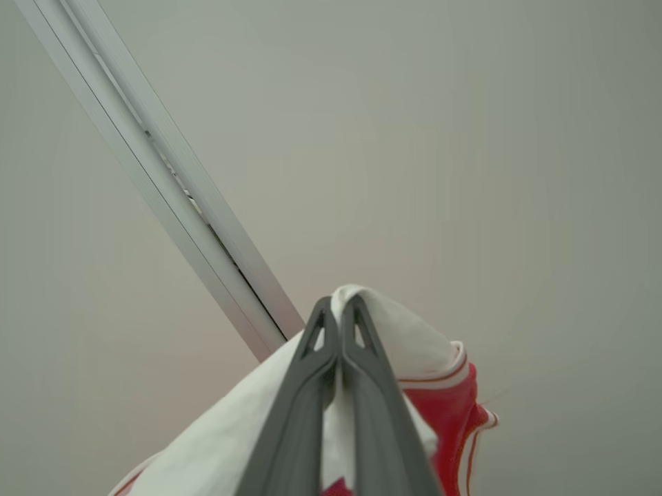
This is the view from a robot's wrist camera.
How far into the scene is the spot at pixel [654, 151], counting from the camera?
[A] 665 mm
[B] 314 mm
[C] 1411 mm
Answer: [B] 314 mm
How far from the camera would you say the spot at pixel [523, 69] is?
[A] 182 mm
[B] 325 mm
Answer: [B] 325 mm
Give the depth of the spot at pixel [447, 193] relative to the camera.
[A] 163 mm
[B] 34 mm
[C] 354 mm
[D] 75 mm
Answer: [C] 354 mm
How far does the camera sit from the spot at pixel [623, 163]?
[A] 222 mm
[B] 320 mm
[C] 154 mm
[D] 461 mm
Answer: [B] 320 mm
